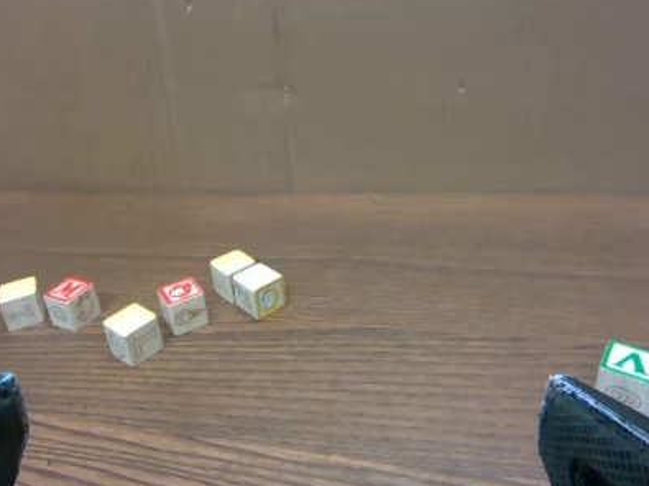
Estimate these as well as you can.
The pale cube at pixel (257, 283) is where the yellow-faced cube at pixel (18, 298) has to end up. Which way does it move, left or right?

right

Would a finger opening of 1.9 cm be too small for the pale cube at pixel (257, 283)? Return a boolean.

true

